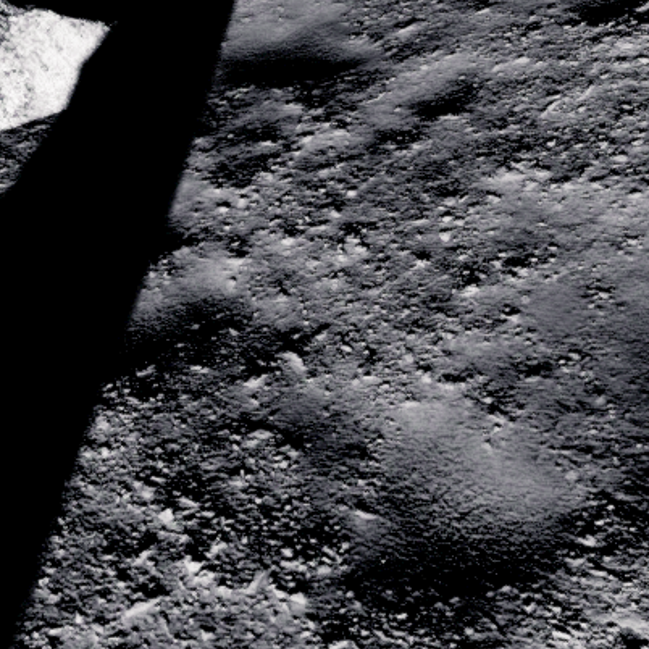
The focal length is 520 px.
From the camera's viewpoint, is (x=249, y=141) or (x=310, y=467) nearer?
(x=310, y=467)

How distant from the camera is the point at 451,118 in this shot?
12.4ft

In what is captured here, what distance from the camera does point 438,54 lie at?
4.17 meters

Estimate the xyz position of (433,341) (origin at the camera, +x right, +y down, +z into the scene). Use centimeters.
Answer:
(59, 10, 294)

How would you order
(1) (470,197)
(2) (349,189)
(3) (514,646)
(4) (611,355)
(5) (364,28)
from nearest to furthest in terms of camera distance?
(3) (514,646), (4) (611,355), (1) (470,197), (2) (349,189), (5) (364,28)

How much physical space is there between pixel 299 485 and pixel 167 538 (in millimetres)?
752

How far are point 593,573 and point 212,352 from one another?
2.24 m

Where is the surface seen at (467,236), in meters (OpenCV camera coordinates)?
(0.84, -0.52, 3.25)

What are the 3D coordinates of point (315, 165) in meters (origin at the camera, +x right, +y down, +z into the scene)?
(-0.08, -1.16, 3.86)

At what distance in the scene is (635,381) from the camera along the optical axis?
2590 mm

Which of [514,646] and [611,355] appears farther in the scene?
[611,355]

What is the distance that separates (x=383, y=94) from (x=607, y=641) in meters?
3.66

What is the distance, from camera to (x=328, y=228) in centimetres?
353

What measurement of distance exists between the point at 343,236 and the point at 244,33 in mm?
2854

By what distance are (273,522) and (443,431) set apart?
98 cm

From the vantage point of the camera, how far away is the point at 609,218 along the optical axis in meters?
3.10

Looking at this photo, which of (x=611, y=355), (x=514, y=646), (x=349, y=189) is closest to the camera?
(x=514, y=646)

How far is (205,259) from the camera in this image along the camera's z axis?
364 centimetres

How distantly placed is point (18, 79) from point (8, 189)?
1178 millimetres

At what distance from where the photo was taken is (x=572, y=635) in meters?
2.14

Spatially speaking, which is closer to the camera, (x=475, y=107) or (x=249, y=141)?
(x=475, y=107)

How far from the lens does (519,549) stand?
7.62 feet

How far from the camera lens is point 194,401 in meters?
3.01
